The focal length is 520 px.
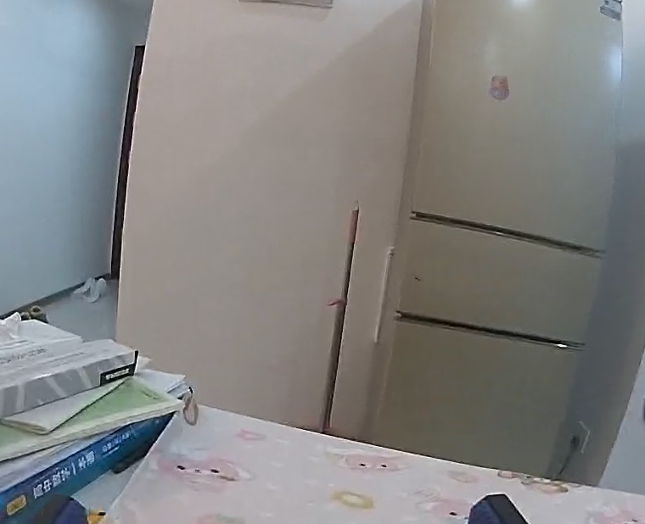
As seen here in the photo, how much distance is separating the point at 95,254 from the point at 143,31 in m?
1.990

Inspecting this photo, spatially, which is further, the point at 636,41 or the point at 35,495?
the point at 636,41

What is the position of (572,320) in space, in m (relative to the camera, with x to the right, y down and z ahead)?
(0.651, 0.127, 1.243)

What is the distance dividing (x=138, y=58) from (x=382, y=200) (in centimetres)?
324.1

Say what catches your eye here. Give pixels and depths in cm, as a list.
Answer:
- pink tablecloth (280,487): 40.5 cm
- fridge (507,191): 121.5 cm

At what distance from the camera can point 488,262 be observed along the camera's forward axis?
123.8 centimetres

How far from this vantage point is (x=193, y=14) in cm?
168.6

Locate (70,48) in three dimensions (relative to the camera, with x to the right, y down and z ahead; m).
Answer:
(-1.644, -1.531, 3.061)

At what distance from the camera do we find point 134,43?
153.59 inches

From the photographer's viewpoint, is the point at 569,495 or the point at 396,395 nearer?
the point at 569,495

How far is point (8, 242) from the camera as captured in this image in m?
2.735

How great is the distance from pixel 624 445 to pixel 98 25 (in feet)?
13.019

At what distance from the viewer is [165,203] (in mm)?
1761

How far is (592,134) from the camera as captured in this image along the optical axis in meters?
1.187

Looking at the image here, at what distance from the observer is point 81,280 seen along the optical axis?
11.997 feet

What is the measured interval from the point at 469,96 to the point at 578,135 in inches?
11.65

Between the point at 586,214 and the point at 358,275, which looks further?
the point at 358,275

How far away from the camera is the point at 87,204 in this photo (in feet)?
11.880
